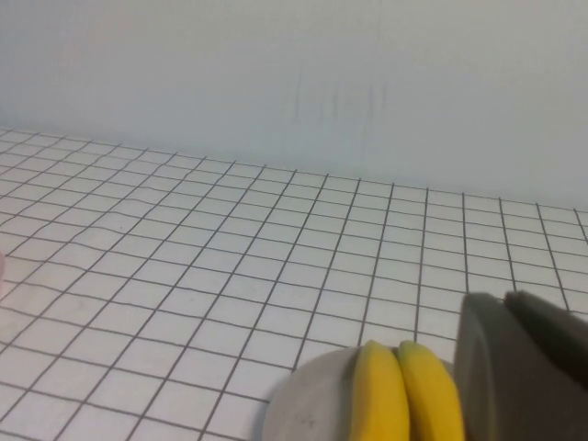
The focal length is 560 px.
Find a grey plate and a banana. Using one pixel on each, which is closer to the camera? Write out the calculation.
Grey plate: at (309, 409), depth: about 42.7 cm
Banana: at (380, 417), depth: about 37.5 cm
Compare the depths: 37.5 < 42.7
Closer to the camera: banana
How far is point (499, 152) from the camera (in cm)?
71.9
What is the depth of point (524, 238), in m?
0.695
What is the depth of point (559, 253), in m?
0.666
